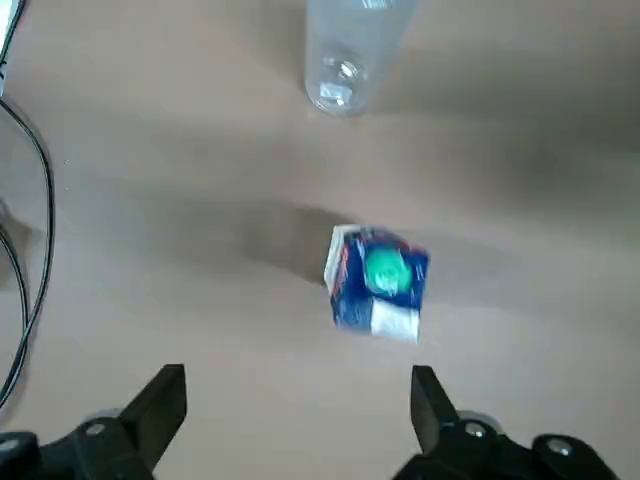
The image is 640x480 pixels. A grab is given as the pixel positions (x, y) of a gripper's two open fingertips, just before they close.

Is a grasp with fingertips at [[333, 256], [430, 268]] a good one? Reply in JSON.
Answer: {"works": true}

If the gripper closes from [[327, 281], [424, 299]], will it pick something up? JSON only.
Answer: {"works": true}

